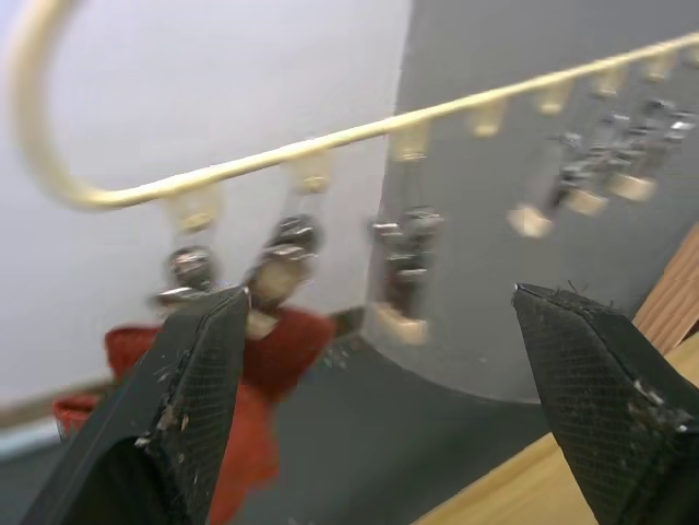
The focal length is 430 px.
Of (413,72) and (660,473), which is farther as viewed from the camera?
(413,72)

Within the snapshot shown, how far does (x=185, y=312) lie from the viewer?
8.3 cm

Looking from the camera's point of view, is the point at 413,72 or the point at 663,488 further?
the point at 413,72

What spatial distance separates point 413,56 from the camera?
32.66 inches

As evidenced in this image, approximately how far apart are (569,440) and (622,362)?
2.2cm

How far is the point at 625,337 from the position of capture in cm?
7.3

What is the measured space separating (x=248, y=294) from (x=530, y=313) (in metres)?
0.070

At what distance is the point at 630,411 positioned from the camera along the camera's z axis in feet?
0.209

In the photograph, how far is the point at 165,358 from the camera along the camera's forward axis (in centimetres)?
6.9

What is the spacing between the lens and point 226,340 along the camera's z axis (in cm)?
8.5

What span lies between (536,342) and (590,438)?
25 millimetres

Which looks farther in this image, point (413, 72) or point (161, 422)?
point (413, 72)

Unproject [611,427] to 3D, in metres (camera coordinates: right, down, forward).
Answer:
(0.043, 0.027, 0.068)

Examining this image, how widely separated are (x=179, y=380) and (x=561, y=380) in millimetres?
70

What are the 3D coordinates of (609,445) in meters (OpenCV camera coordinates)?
(0.043, 0.030, 0.068)

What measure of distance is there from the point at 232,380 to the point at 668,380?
0.253 ft

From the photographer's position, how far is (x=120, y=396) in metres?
0.063

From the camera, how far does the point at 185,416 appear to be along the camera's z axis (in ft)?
0.210

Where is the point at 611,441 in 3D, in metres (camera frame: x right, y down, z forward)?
(0.043, 0.029, 0.068)

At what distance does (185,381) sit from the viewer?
0.065 m
